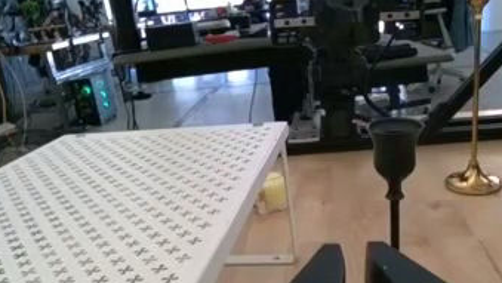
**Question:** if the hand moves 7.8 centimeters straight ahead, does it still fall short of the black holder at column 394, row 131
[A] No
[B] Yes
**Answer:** B

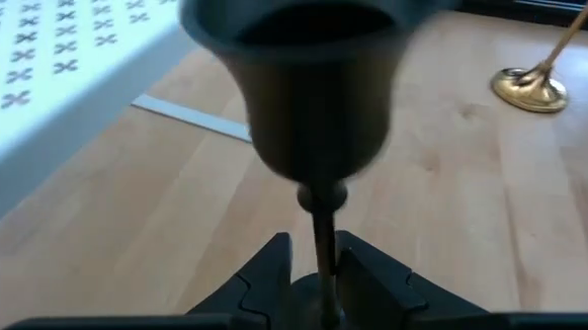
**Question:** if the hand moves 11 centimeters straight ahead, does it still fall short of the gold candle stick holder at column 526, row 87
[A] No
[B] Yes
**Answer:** B

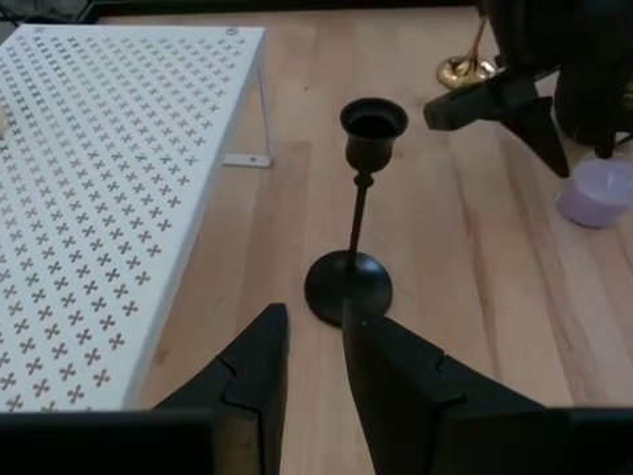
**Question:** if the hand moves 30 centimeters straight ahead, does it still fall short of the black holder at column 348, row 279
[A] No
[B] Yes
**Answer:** A

